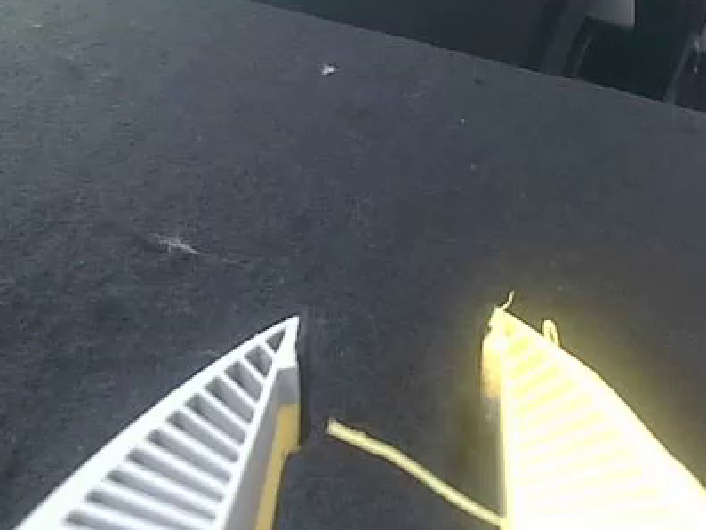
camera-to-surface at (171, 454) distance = 98 mm
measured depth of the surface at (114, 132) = 354 mm
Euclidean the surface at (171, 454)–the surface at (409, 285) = 210 mm
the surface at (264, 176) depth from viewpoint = 343 mm
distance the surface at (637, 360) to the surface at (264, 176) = 165 mm
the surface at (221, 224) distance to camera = 317 mm
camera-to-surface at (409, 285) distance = 303 mm
